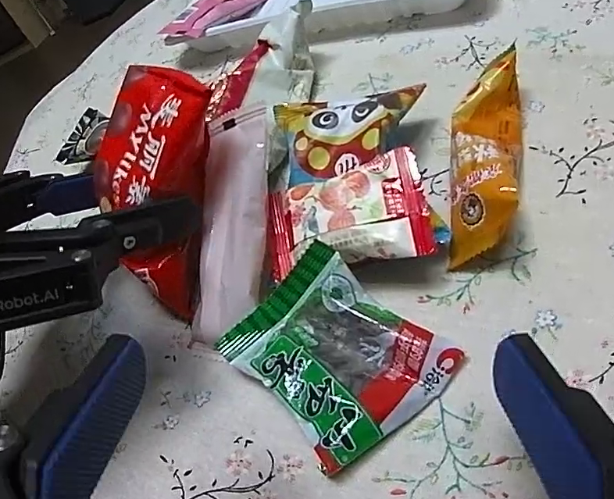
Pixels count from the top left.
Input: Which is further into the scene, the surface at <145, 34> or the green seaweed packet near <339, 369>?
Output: surface at <145, 34>
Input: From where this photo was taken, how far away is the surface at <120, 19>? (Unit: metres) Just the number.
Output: 2.146
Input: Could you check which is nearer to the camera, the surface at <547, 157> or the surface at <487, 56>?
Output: surface at <547, 157>
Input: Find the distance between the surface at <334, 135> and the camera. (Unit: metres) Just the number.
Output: 0.216
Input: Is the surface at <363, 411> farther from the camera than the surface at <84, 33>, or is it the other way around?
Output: surface at <84, 33>
